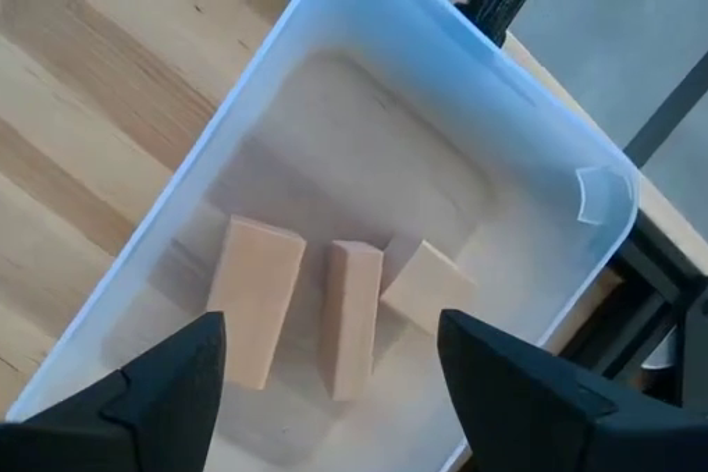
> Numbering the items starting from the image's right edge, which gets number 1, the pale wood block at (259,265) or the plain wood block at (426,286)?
The plain wood block.
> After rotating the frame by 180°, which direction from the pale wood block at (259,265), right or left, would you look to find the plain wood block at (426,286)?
Left.
